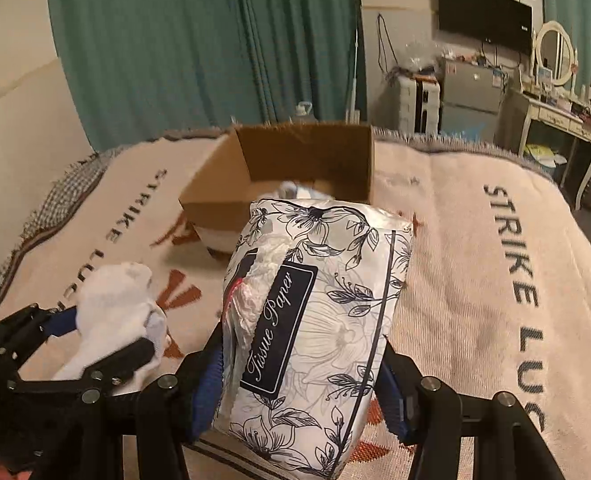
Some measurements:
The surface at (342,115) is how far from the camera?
About 2099 millimetres.
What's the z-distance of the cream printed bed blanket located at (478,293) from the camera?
About 265 millimetres.
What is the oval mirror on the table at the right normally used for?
It is normally used for viewing one's reflection while grooming or applying makeup.
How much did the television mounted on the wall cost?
The price of the television cannot be determined from the photo.
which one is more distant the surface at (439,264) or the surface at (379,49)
The surface at (379,49).
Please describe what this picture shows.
A robotic gripper holds a plastic-wrapped pack of tissue paper above a bed covered with a printed cream blanket, with an open cardboard box and a white cloth item nearby and a curtain, a television and a vanity table in the background.
